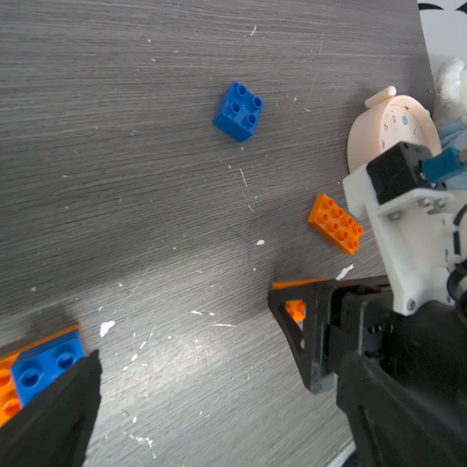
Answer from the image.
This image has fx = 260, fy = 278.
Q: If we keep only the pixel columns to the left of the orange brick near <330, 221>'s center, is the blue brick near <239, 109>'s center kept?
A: yes
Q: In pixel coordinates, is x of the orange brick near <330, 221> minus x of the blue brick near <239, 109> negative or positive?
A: positive
